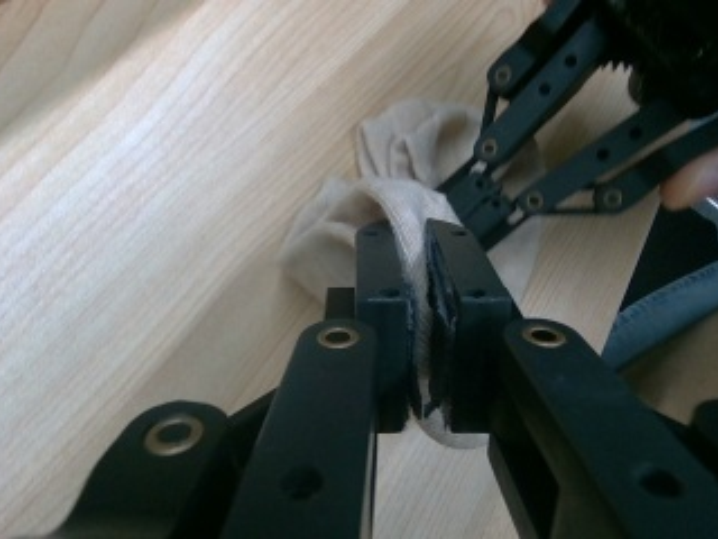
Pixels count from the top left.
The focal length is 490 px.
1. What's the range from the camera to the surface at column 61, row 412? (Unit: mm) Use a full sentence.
From the lens, the surface at column 61, row 412 is about 146 millimeters away.
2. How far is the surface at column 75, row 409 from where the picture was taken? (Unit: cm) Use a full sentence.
The surface at column 75, row 409 sits 14.7 centimeters from the camera.
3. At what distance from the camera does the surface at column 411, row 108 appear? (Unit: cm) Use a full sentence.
The surface at column 411, row 108 appears at a camera distance of 20.6 centimeters.
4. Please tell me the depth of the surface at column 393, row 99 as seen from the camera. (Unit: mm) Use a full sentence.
The camera sees the surface at column 393, row 99 at a depth of 212 millimeters.
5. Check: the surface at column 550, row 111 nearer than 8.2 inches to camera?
Yep
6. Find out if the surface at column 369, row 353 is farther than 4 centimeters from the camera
Yep
